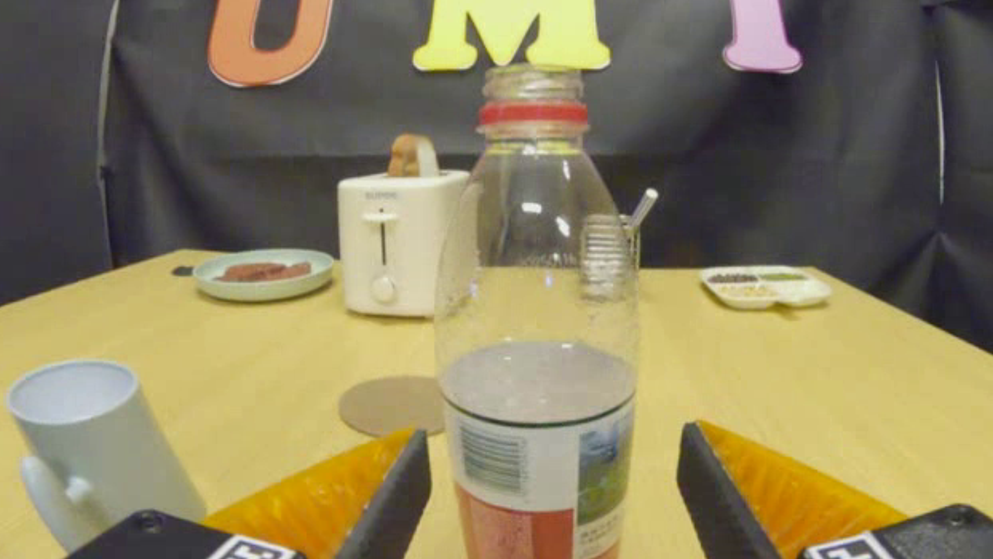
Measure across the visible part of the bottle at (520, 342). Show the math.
True size ~ 5.6 cm
Edges: (436, 342), (636, 342)
Apparent size = 636 - 436 = 200 px
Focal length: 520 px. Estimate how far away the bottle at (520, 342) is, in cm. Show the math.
Depth = focal length * true size / apparent size = 520 * 5.6 / 200 = 14.6 cm
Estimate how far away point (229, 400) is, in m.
0.31
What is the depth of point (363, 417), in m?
0.32
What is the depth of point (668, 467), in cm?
26.5
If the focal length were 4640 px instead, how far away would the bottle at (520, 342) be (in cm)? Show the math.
Depth = focal length * true size / apparent size = 4640 * 5.6 / 200 = 129.9 cm
